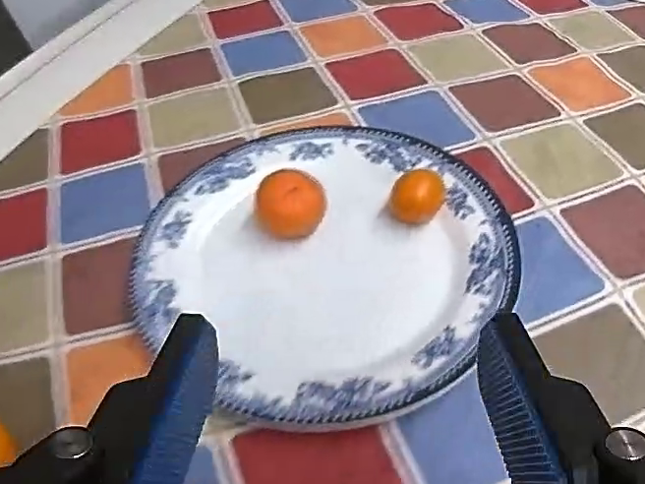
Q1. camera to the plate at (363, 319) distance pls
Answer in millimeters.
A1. The plate at (363, 319) sits about 308 mm away.

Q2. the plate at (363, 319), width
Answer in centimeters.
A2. roughly 21.3 cm

